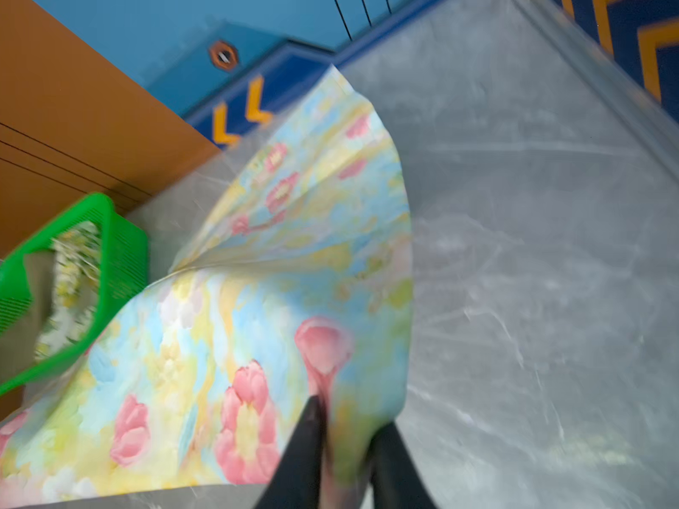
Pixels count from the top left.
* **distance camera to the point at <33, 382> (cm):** 63.2
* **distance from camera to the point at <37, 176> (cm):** 54.0
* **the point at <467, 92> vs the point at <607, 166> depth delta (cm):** 8.4
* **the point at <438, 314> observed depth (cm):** 32.7
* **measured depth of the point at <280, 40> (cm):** 45.1
